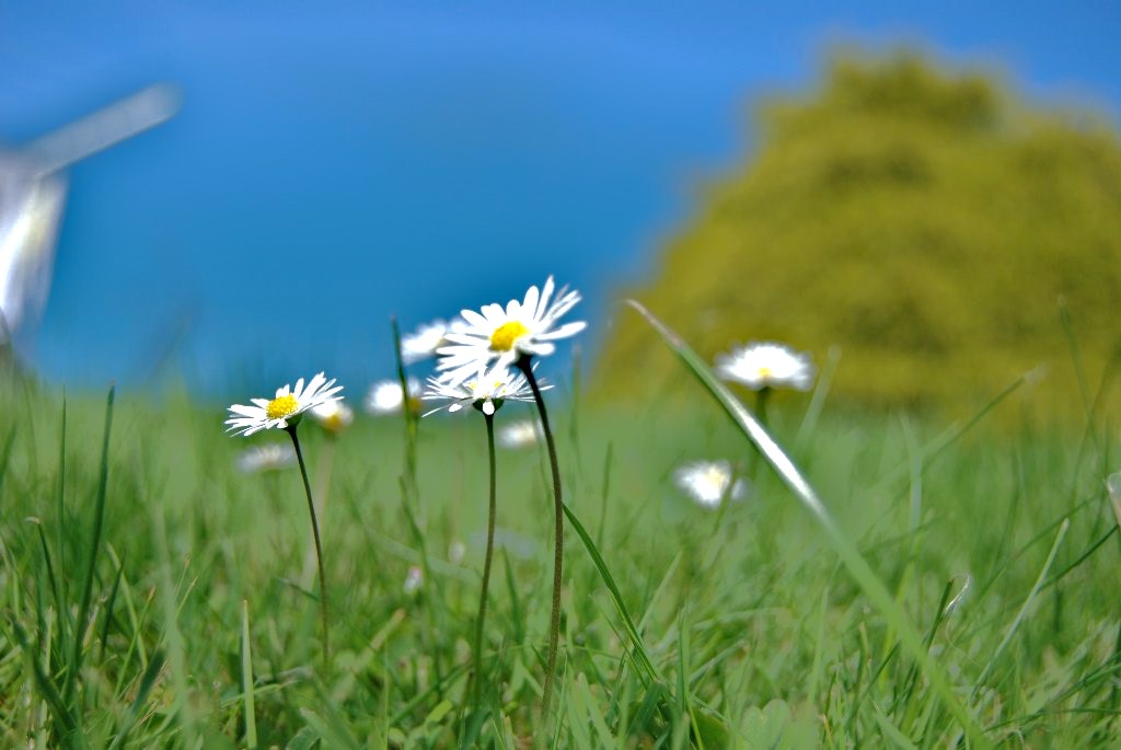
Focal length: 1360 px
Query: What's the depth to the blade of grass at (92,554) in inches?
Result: 9.4 inches
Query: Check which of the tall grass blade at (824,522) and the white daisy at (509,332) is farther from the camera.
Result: the white daisy
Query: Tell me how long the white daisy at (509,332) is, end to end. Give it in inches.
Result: 1.0 inches
